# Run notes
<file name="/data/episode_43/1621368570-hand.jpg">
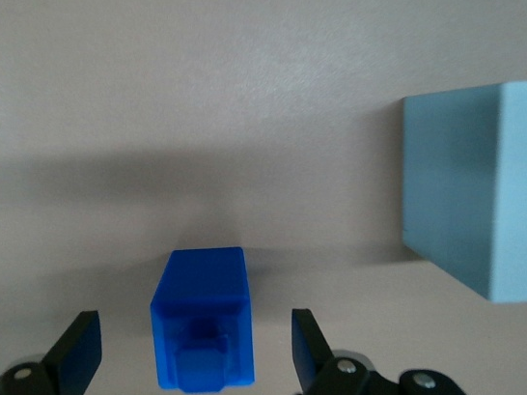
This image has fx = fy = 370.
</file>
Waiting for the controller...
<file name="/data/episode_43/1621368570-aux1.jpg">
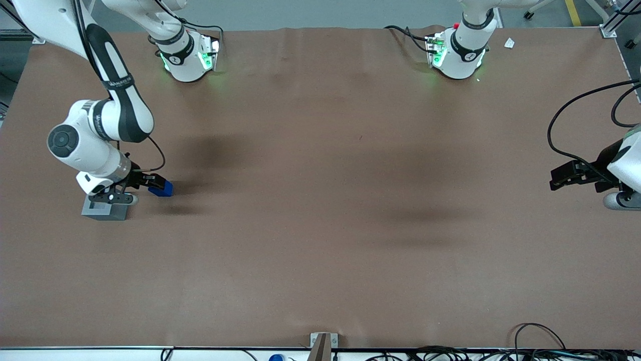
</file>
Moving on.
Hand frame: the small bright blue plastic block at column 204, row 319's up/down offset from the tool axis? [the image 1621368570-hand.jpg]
0.7cm down
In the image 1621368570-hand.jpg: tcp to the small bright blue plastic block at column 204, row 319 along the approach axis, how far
~0.8cm
